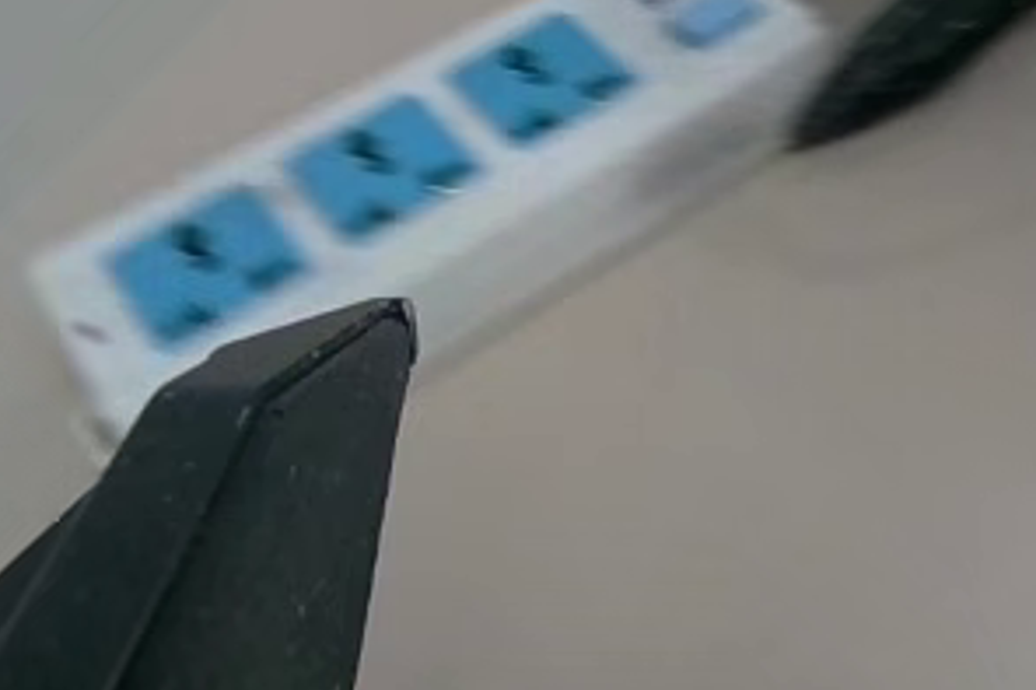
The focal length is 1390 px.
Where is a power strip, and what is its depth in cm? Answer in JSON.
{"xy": [495, 169], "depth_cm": 32.1}
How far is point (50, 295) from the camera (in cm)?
31.3
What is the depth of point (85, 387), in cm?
29.9
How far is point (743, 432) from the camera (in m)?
0.286
